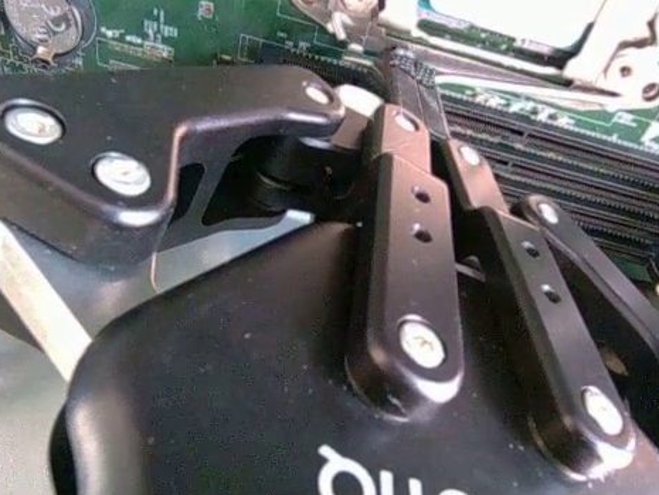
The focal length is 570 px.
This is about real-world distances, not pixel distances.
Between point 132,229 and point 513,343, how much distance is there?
52 millimetres

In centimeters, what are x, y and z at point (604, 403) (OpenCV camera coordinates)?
(3.4, 1.9, 6.7)

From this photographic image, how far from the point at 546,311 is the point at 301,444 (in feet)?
0.139

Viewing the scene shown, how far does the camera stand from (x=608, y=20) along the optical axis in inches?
5.27

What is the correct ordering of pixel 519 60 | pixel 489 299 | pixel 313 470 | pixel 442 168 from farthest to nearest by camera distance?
pixel 519 60, pixel 442 168, pixel 489 299, pixel 313 470

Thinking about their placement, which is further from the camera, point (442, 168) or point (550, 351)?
point (442, 168)

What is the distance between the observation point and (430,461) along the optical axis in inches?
2.25

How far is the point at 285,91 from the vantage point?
0.103 meters

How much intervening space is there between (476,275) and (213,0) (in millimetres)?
104

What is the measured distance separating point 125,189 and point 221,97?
0.030m

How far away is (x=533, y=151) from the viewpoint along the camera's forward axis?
163mm

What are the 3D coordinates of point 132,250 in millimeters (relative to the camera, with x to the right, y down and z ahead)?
(-25, 0, 71)

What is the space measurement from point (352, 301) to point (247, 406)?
2.2 centimetres

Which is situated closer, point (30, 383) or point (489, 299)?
point (489, 299)

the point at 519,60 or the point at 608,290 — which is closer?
the point at 608,290

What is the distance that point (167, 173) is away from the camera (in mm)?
75

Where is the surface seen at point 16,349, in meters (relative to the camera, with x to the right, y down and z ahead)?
(-0.070, 0.023, 0.126)

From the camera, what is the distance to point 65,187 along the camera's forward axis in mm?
66

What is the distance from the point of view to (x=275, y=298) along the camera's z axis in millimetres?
68

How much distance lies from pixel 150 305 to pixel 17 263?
21 mm

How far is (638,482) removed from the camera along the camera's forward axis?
67 millimetres

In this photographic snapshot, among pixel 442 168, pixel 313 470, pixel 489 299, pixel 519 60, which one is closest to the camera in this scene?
pixel 313 470

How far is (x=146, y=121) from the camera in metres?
0.080
